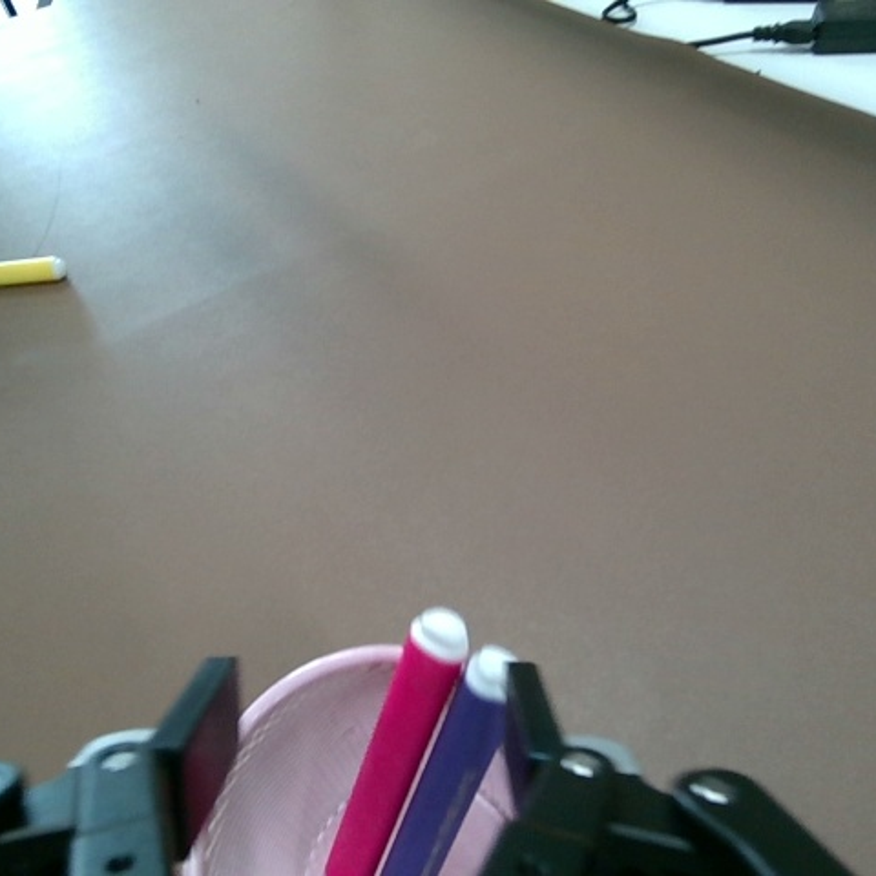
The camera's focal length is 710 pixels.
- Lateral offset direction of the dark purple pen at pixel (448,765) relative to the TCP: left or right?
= right
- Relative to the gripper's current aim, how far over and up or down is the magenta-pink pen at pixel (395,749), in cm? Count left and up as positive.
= [0, -2]
